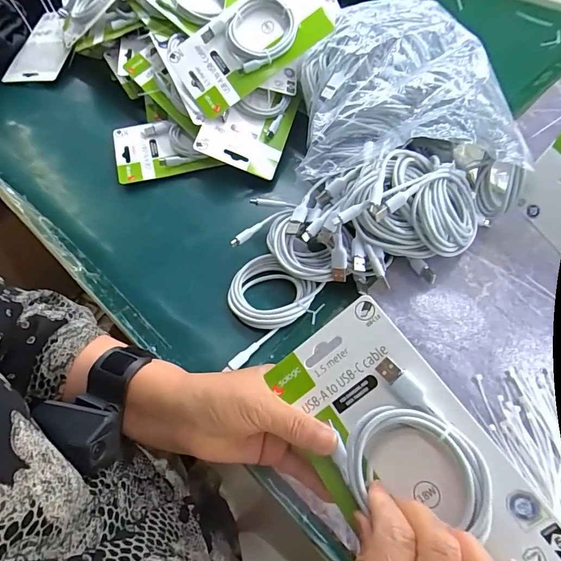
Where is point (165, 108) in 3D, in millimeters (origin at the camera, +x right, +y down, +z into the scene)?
(-152, -228, 512)

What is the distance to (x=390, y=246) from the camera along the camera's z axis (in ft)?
1.224

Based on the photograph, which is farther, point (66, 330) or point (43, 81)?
point (43, 81)

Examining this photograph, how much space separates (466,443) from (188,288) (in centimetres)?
28.8

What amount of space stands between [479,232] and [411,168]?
109mm

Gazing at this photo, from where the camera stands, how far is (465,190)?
39.3cm

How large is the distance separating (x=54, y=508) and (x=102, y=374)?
0.374 feet

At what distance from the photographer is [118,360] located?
29.2 centimetres

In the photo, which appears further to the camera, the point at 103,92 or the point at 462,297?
the point at 103,92

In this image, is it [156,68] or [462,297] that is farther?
[156,68]

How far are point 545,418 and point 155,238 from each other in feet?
1.363

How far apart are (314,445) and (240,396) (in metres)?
0.057

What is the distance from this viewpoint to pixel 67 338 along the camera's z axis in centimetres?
30.8

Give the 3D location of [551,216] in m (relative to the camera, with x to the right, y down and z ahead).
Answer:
(0.284, -0.067, 0.415)

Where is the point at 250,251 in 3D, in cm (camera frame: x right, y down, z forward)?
(-3.3, -3.2, 42.9)

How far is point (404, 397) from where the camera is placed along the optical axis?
0.800 feet

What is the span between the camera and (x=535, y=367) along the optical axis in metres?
0.341

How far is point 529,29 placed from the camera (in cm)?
64.4

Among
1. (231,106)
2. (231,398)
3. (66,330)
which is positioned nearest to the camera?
(231,398)

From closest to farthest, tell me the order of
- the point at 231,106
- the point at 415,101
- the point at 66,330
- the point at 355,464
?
the point at 355,464 → the point at 66,330 → the point at 415,101 → the point at 231,106

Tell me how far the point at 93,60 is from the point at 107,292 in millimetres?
468

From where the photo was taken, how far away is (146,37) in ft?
1.734

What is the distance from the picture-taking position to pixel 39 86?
2.032 ft
